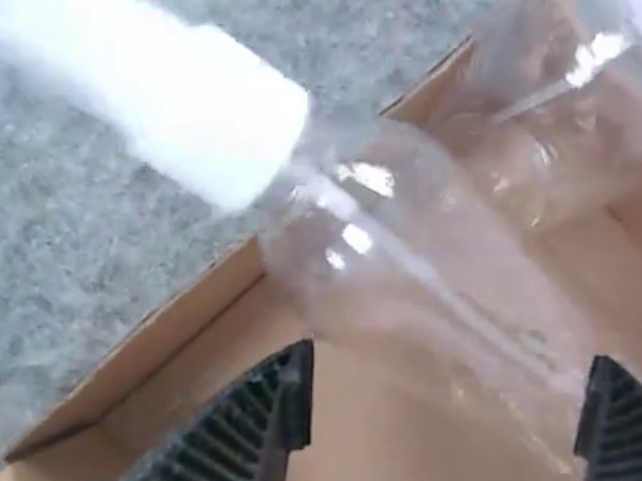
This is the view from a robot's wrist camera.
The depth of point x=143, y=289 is 8 inches.
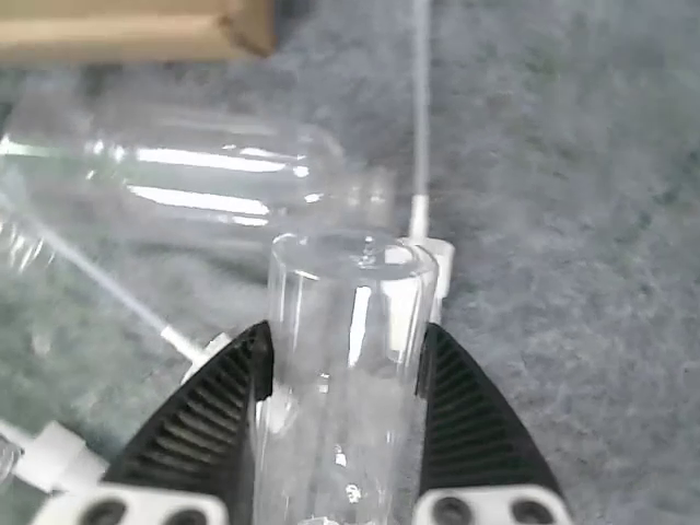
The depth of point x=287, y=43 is 6 inches.
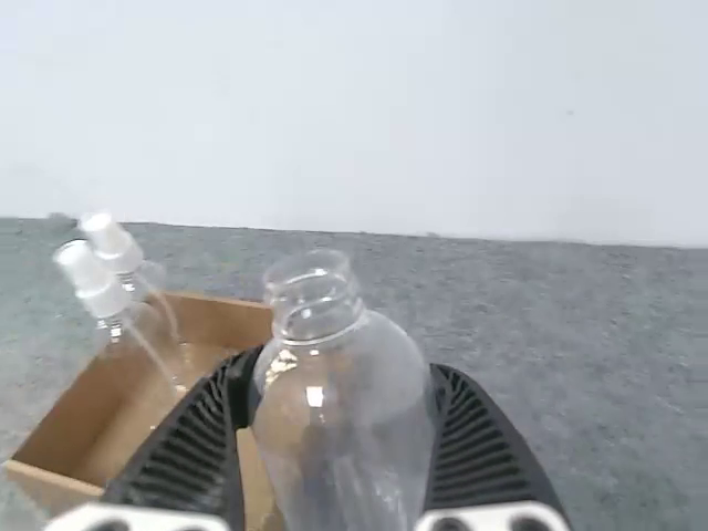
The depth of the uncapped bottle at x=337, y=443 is 4 inches.
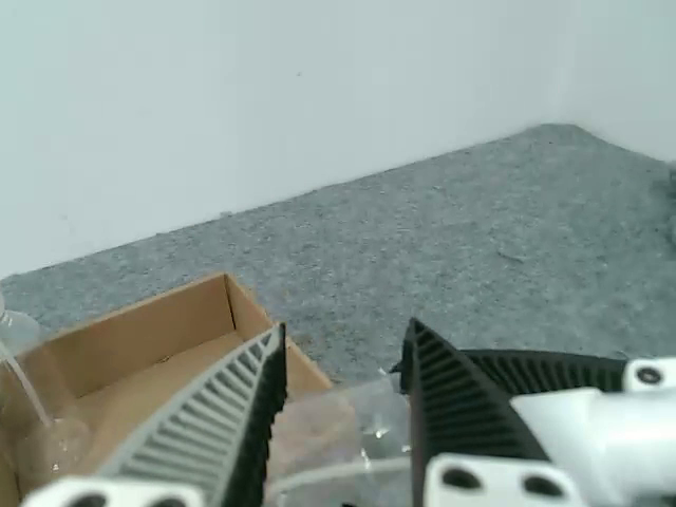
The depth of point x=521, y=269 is 19 inches.
